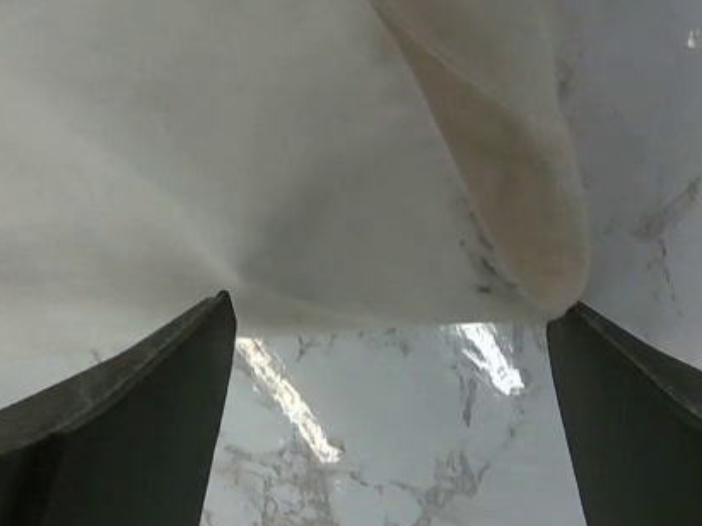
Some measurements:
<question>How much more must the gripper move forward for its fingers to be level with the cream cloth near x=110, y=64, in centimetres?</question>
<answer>4.0 cm from the fingertips.</answer>
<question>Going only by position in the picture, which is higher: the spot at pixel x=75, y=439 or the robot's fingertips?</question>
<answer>In the picture, the robot's fingertips appear higher than the spot at pixel x=75, y=439.</answer>
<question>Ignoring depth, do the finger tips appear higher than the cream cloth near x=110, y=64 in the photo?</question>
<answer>No.</answer>
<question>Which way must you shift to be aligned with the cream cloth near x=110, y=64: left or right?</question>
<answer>Left, as far as I can tell.</answer>
